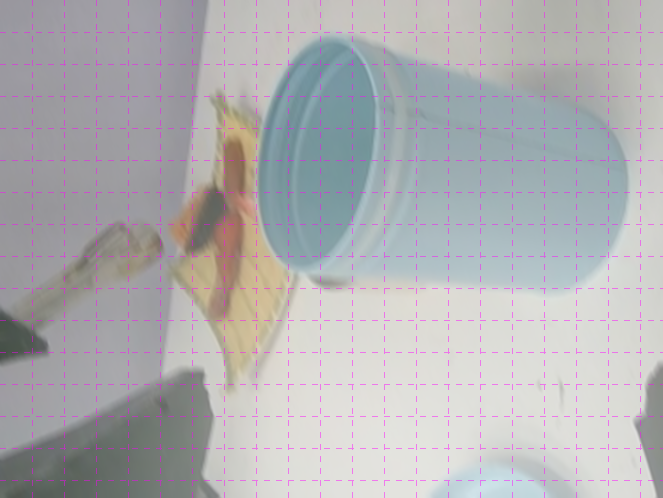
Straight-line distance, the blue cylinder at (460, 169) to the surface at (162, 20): 67 centimetres.
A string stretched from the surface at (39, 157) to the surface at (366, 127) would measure 58 centimetres.
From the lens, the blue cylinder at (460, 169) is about 31 centimetres away.
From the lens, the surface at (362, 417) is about 56 centimetres away.
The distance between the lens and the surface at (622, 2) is 38 centimetres.
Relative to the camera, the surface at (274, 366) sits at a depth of 68 centimetres.
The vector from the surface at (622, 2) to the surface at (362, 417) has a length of 33 centimetres.
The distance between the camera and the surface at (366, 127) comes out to 40 centimetres.
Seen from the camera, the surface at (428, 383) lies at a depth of 49 centimetres.
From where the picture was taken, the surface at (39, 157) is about 87 centimetres away.
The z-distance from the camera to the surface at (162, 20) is 90 centimetres.
